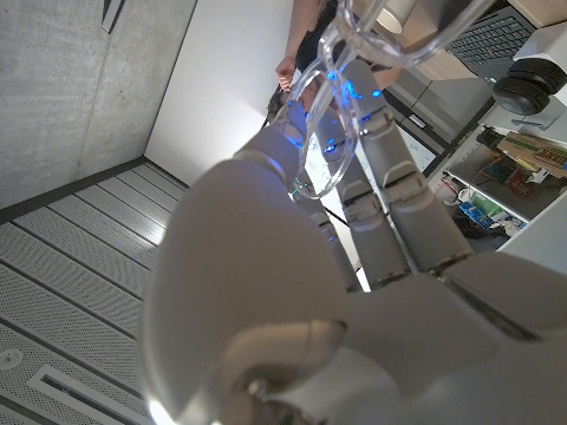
Operator: Pick the farther one: pixel (513, 38) or pixel (86, 103).
Robot: pixel (86, 103)
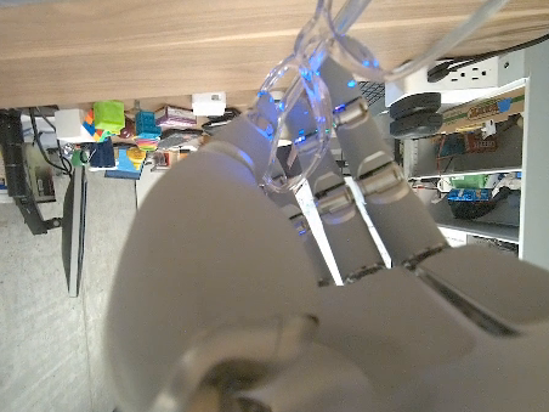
Operator: Pick the farther one: pixel (17, 9) or pixel (4, 367).
Robot: pixel (4, 367)
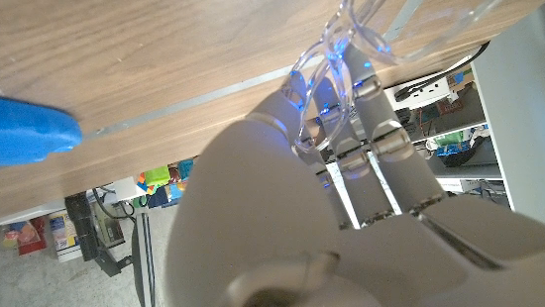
Operator: Pick the farther one: pixel (427, 47) or pixel (126, 107).
Robot: pixel (427, 47)
